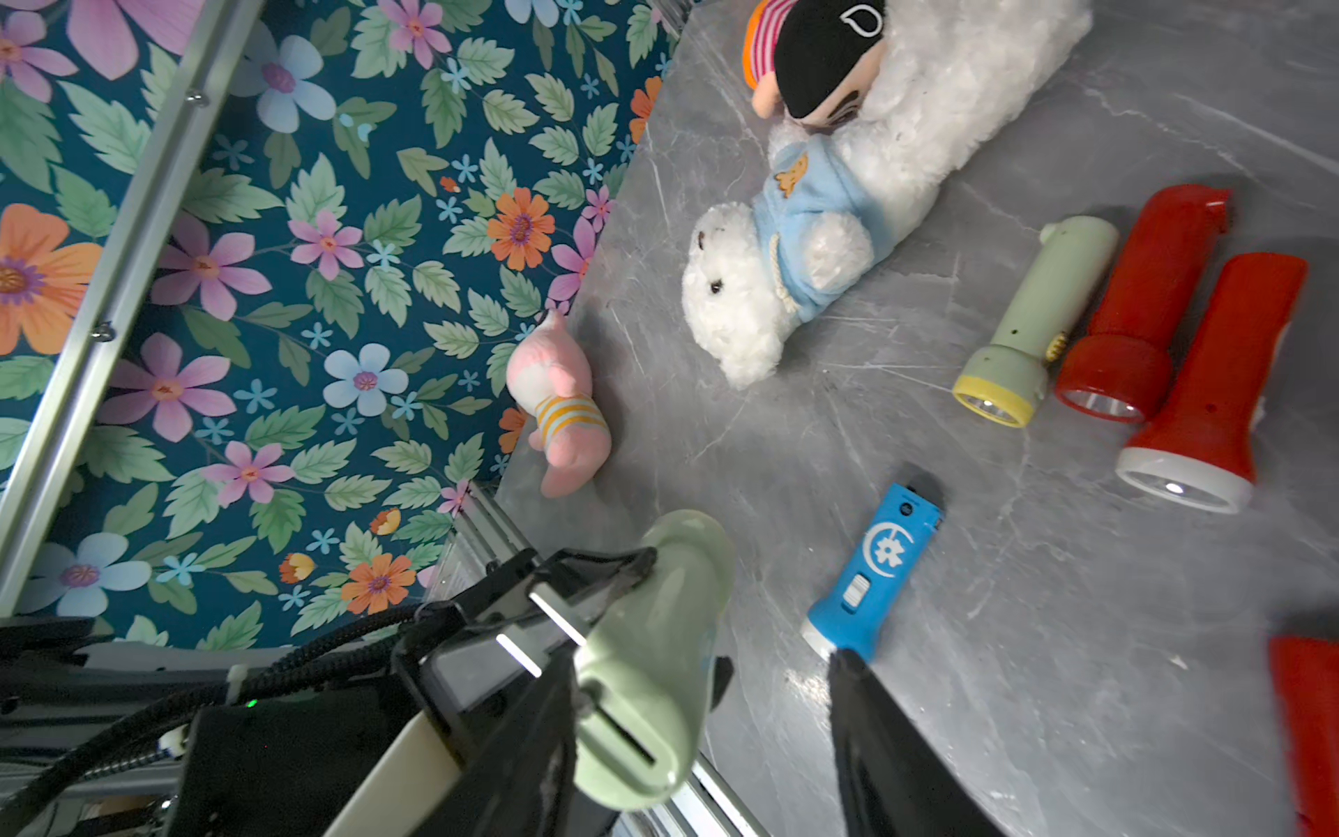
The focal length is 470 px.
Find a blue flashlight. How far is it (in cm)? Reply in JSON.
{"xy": [844, 623], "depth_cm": 29.7}
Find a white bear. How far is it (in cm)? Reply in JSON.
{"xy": [778, 254], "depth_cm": 34.8}
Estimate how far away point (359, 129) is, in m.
0.492
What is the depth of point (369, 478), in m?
0.601
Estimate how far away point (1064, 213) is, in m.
0.313
